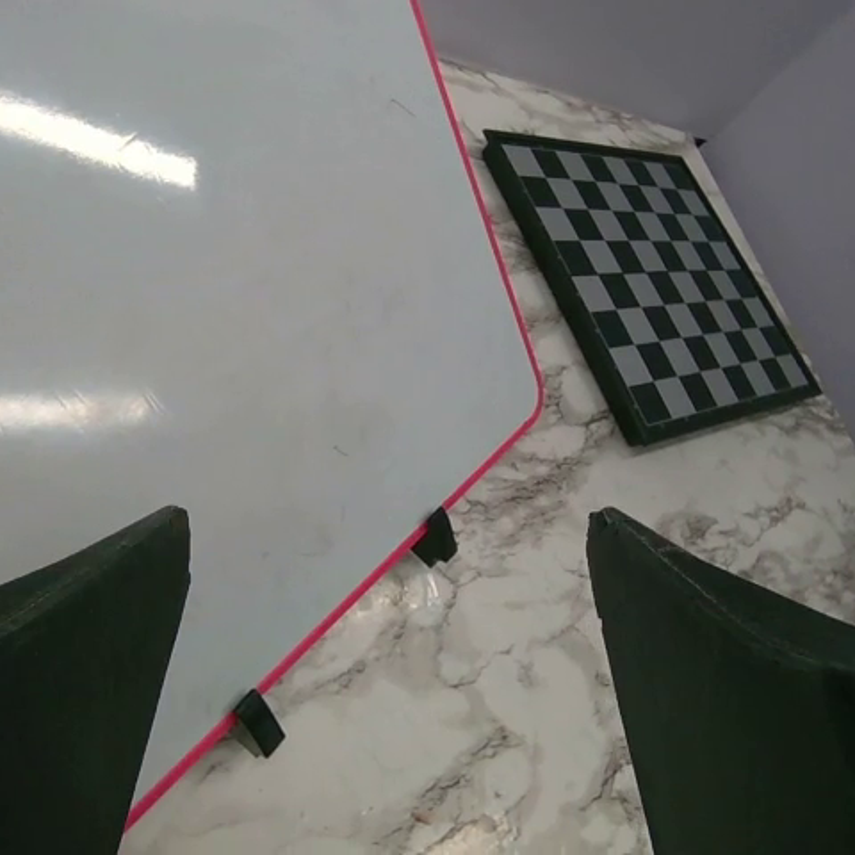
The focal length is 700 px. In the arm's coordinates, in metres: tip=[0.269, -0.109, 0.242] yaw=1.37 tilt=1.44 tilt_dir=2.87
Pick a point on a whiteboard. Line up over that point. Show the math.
Whiteboard: at (170, 259)
Where the gripper would land: (188, 680)
Gap right in the image ≈ -0.050 m
Gap up in the image ≈ 0.148 m
Image right, in the arm's axes = (cos(yaw), sin(yaw)) = (cos(1.37), sin(1.37)) = (0.199, 0.980)
Image up, in the arm's axes = (-sin(yaw), cos(yaw)) = (-0.980, 0.199)
Move = gap right · image right + gap up · image up = -0.050 · (0.199, 0.980) + 0.148 · (-0.980, 0.199) = (-0.155, -0.020) m
New position = tip + move = (0.269, -0.109) + (-0.155, -0.020) = (0.114, -0.129) m
Length of the move = √((-0.155)² + (-0.020)²) = 0.156 m
Lined up before the move (within 0.02 m)? 0.156 ≥ 0.02, so no
